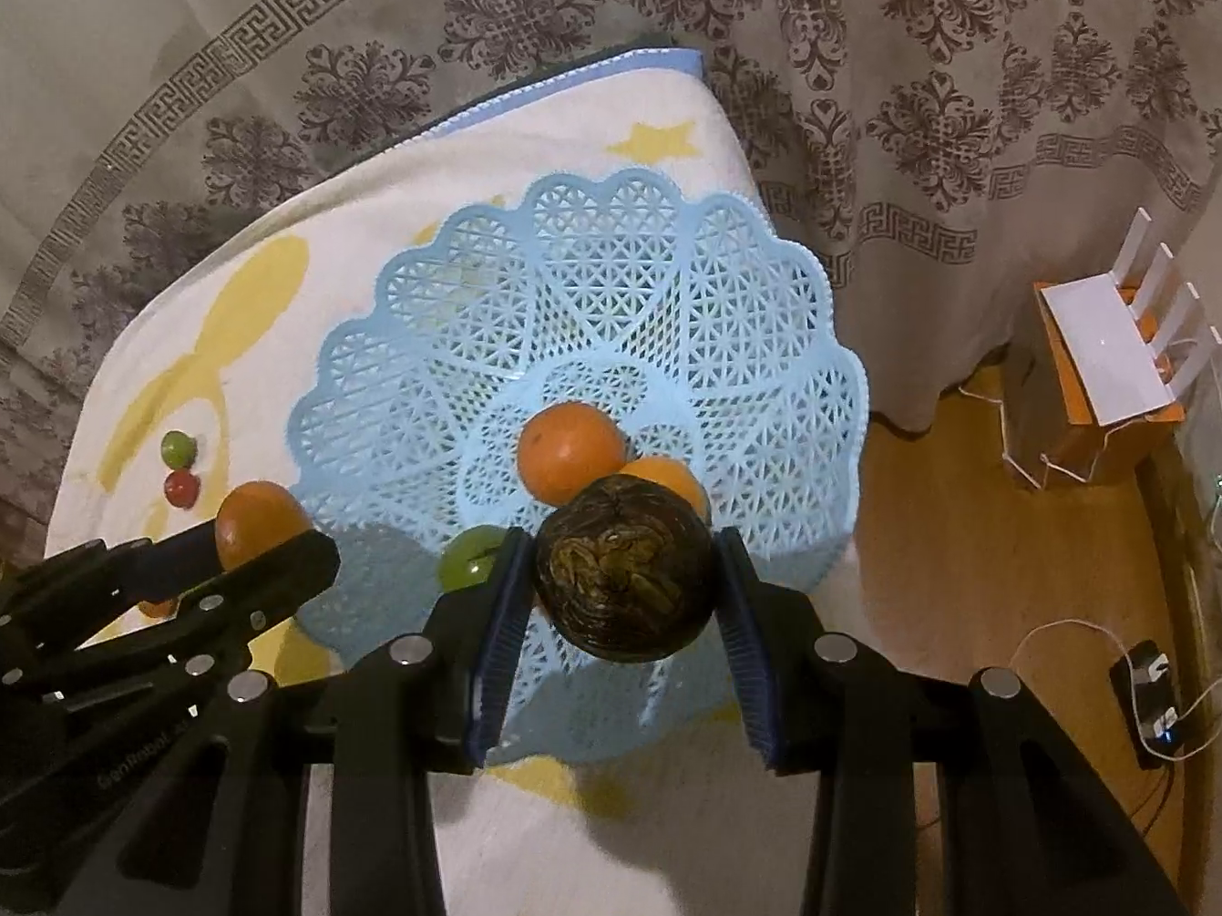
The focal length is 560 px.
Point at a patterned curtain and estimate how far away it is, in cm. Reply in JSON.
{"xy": [897, 35], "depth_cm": 32.4}
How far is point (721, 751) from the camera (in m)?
0.155
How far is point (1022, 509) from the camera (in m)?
0.724
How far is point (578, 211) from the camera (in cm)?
22.5
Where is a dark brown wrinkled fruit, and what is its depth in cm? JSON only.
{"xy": [622, 567], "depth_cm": 10.4}
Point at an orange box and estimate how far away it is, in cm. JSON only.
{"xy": [1074, 387], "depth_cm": 56.8}
